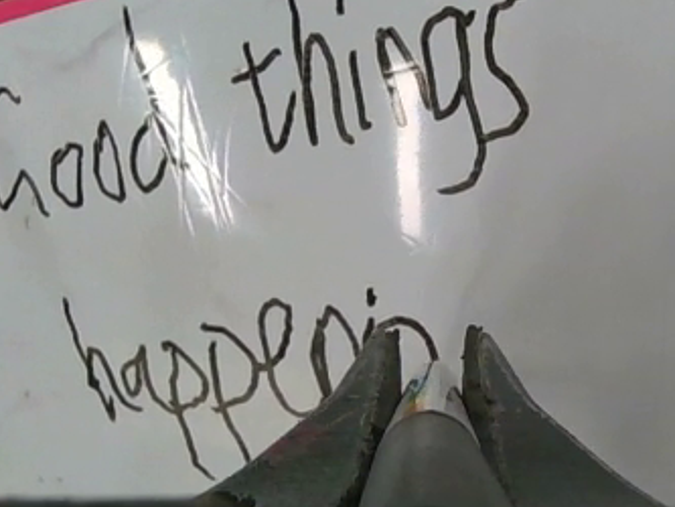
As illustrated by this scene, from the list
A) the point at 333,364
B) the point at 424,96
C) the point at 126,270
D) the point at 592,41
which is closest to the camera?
the point at 592,41

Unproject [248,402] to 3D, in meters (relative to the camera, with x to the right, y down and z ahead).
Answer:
(-0.027, 0.046, 0.256)

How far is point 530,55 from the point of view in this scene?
0.187 m

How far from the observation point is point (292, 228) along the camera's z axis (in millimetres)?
230

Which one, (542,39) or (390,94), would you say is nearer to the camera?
(542,39)

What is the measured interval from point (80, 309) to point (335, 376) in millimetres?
90

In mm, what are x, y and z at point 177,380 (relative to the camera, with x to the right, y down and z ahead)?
(-50, 40, 264)

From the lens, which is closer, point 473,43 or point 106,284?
point 473,43

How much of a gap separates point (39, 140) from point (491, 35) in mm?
146

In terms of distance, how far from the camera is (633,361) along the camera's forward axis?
20.4 centimetres

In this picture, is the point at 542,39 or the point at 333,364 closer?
the point at 542,39

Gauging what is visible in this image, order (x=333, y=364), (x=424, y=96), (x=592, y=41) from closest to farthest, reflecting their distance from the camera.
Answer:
(x=592, y=41) < (x=424, y=96) < (x=333, y=364)

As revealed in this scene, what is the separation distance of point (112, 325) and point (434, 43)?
14.2 centimetres

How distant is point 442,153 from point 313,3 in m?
0.051

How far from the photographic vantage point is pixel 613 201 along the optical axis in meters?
0.190

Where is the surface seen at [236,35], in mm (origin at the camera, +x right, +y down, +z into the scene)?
(-27, -59, 219)

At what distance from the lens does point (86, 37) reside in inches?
9.44

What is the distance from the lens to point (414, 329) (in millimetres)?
225

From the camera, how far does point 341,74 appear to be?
209mm

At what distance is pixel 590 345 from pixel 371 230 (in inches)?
2.65

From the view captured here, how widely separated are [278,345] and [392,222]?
5.6 cm

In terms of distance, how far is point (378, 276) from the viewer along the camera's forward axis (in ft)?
0.732

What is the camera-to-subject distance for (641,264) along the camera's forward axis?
0.639 ft
